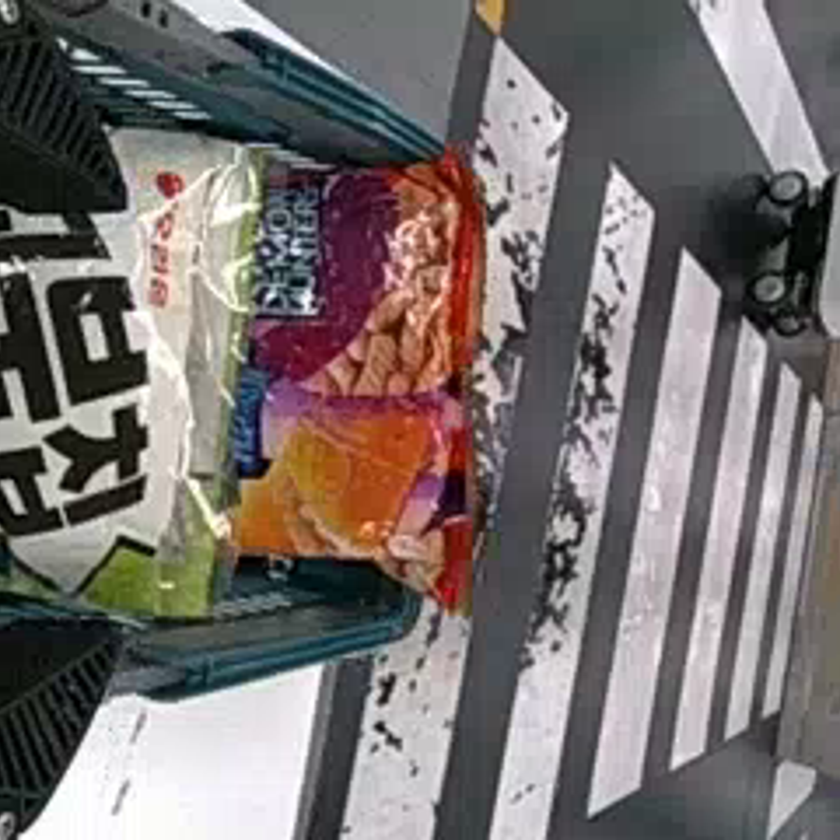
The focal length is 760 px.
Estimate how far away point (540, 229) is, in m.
2.15
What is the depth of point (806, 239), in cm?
375.4
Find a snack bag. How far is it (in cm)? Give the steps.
Location: (355, 442)
Edges: (352, 558), (364, 174)
Span in the image = √((364 - 352)² + (558 - 174)²) = 384 px
True span ≈ 14.1 cm
Depth = focal length · true span / span in the image = 760 · 14.1 / 384 = 27.9 cm
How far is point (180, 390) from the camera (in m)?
0.25
